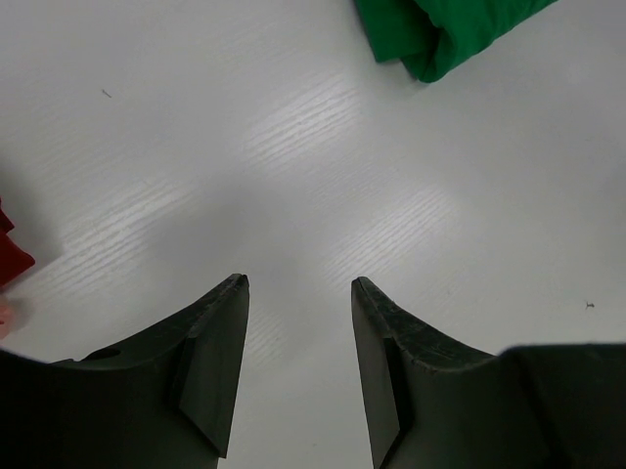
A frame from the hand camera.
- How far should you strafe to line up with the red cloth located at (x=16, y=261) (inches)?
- left by 5.9 in
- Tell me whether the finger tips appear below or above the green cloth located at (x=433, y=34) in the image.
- below
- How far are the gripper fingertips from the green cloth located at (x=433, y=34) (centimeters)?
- about 24.1 cm
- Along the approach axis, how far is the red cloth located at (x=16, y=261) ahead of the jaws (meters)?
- about 0.035 m
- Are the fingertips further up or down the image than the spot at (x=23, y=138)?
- down
